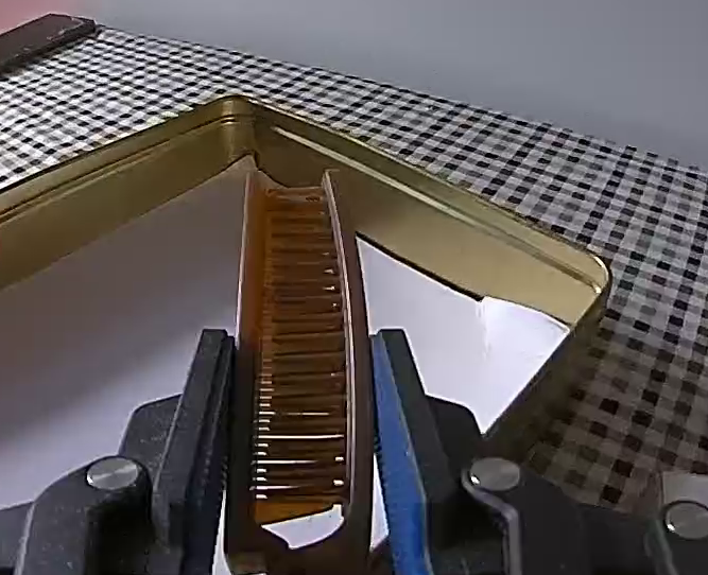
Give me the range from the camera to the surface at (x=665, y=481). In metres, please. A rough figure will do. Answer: 0.17 metres or so.
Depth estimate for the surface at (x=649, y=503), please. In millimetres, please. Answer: It's about 169 millimetres away.
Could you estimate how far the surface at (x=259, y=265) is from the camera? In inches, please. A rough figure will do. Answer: It's 5 inches away.
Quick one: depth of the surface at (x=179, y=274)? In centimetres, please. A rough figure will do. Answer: Roughly 26 centimetres from the viewpoint.
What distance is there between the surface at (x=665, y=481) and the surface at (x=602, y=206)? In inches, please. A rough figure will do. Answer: Looks like 7 inches.
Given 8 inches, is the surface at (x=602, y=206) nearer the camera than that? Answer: no
